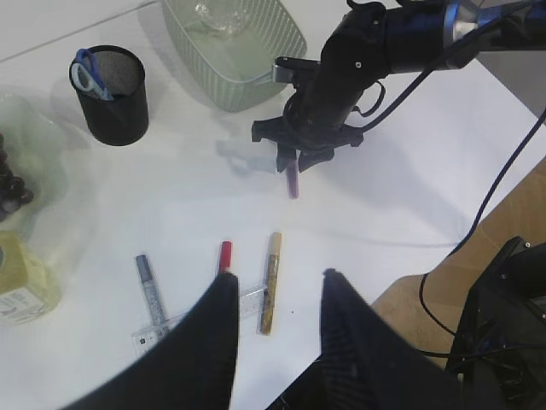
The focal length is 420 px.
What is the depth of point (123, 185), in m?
0.554
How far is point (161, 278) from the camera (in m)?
0.516
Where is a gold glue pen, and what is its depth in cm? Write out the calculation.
Position in the image: (275, 241)
Edges: (265, 334), (277, 232)
Apparent span = √((277 - 265)² + (334 - 232)²) = 103 px
Physical span ≈ 13.0 cm
Depth = focal length × physical span / apparent span = 420 × 13.0 / 103 = 53.0 cm
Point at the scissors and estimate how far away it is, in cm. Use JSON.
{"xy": [86, 79], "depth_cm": 49.3}
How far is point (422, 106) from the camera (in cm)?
72.0
